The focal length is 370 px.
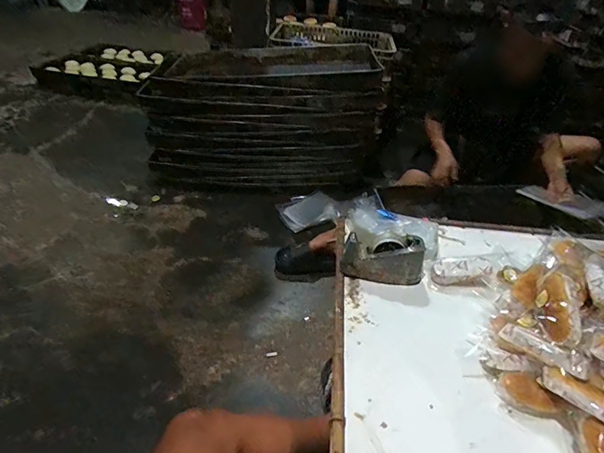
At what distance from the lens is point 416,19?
2.116 metres

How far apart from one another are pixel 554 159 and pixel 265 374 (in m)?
1.227

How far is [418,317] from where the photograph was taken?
0.882 meters

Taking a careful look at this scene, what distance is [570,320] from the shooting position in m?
0.698

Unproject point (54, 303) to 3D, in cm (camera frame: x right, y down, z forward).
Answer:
(-100.1, 31.1, 149.4)

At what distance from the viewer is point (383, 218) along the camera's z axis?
1.078 m

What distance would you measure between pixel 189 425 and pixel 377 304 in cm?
51.0

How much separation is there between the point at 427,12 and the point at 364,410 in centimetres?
219.2

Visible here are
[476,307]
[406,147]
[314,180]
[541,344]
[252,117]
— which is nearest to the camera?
[541,344]

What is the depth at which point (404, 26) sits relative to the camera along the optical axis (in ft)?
6.875

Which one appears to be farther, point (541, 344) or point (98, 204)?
point (98, 204)

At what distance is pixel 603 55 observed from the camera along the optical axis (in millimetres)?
1672

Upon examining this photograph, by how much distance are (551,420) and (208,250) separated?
1.412 m

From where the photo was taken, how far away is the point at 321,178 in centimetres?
182.7

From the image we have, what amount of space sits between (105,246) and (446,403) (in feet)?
4.940

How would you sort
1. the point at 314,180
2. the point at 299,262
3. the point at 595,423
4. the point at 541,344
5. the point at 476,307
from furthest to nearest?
1. the point at 314,180
2. the point at 299,262
3. the point at 476,307
4. the point at 541,344
5. the point at 595,423

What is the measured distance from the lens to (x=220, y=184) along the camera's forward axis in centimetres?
178.4

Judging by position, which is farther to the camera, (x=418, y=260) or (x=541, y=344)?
(x=418, y=260)

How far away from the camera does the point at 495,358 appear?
0.751 m

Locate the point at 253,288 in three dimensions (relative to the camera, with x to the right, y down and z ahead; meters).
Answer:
(-0.182, 0.233, 1.387)

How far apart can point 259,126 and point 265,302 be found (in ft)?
2.513

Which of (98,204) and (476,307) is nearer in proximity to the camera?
(476,307)

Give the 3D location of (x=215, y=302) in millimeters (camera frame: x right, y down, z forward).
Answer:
(-324, 285, 1375)
